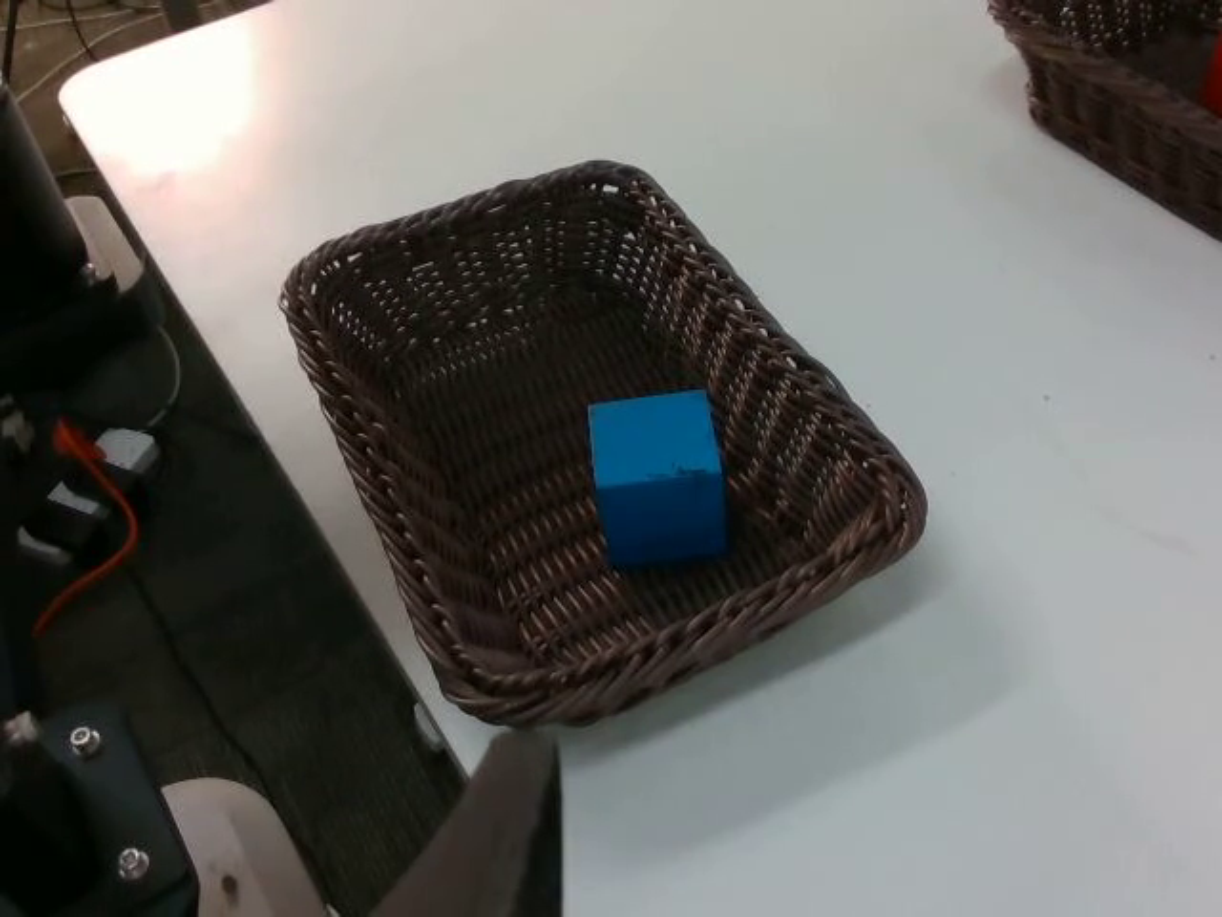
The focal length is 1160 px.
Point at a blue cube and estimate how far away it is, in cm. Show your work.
Position in the image: (659, 480)
Opposite edges: (648, 397), (669, 562)
Span in the image = √((669 - 648)² + (562 - 397)²) = 166 px
True span ≈ 6.9 cm
Depth = focal length · true span / span in the image = 1160 · 6.9 / 166 = 48.2 cm
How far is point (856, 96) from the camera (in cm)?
73.5
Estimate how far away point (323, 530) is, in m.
0.526
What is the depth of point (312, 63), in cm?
82.3
